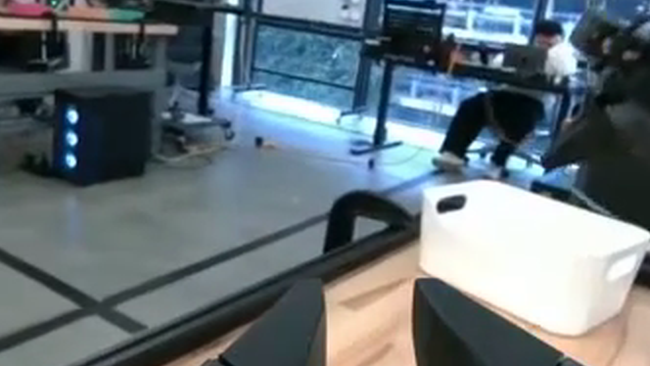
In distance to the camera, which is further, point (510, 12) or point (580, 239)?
point (510, 12)

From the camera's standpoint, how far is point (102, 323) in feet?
6.54

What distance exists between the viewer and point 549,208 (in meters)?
0.65

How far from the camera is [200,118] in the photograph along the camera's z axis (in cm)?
425.4

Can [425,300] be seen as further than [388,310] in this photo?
No

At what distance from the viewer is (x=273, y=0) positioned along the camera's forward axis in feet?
17.64

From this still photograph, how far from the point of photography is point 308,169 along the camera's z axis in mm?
4068

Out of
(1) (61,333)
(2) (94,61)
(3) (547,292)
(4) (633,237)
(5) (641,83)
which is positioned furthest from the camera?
(2) (94,61)

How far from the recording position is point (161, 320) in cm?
207.1

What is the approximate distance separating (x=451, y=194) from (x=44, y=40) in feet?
10.12

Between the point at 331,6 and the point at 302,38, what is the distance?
353 millimetres

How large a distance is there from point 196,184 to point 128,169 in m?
0.38

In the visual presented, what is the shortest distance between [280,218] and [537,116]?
175.1 centimetres

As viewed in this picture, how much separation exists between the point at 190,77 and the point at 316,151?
105.0 centimetres

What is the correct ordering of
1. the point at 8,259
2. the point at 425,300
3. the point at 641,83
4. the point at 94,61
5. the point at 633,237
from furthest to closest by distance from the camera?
the point at 94,61
the point at 8,259
the point at 633,237
the point at 641,83
the point at 425,300

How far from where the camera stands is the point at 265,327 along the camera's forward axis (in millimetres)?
85

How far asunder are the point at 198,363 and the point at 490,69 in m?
3.71

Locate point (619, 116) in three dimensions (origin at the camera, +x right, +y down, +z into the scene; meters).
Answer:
(0.213, -0.048, 0.463)

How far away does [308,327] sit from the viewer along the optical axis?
0.08m

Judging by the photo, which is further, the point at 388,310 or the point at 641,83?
the point at 388,310

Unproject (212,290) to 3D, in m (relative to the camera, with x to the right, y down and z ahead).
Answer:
(-0.415, 0.397, 2.324)

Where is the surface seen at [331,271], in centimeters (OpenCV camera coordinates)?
(0.6, 8.4, 60.4)

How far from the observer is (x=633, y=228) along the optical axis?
0.61 m
